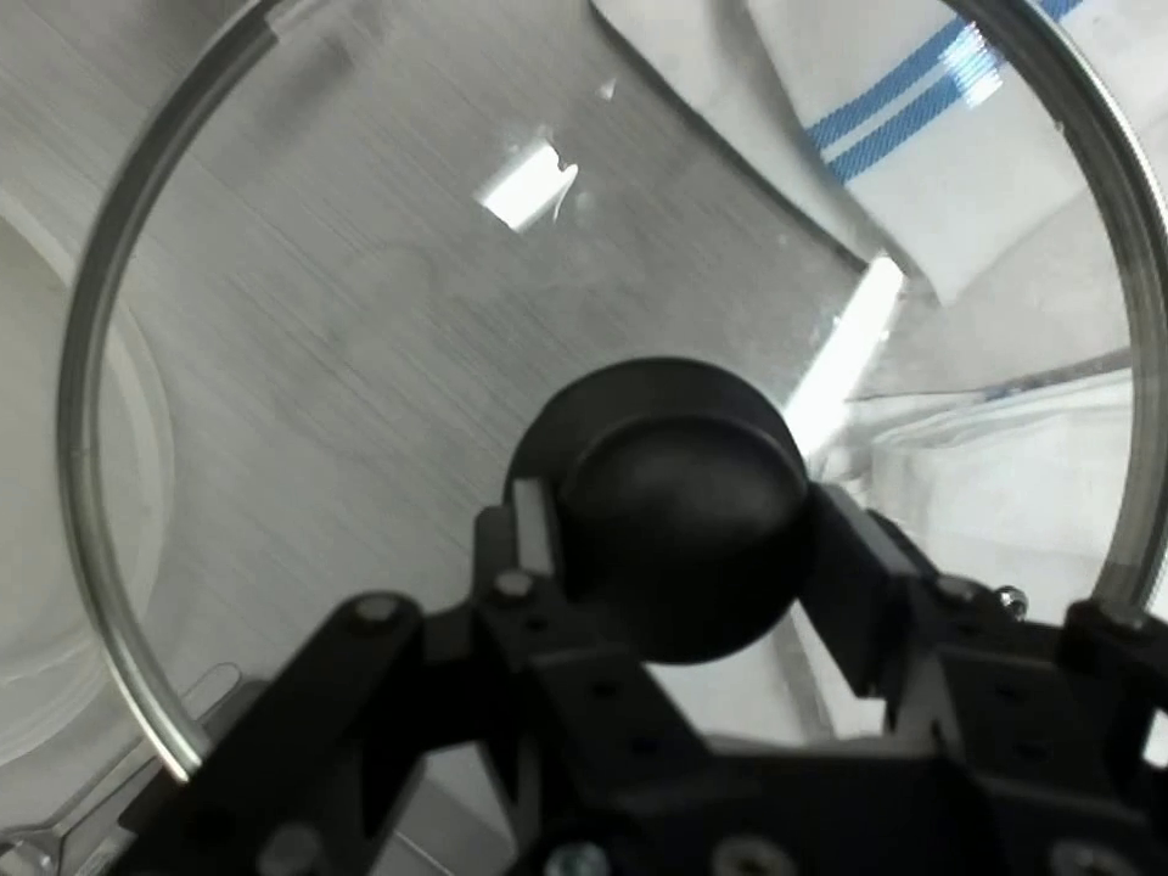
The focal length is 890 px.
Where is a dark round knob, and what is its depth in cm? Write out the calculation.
Pixel: (657, 445)
Opposite edges: (605, 369), (744, 644)
Size in pixels = sqrt((744 - 605)^2 + (644 - 369)^2) = 308 px
True size: about 5.6 cm
Depth = focal length * true size / size in pixels = 890 * 5.6 / 308 = 16.2 cm
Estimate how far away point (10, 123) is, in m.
0.345
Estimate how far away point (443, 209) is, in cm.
34.2
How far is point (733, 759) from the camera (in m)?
0.094
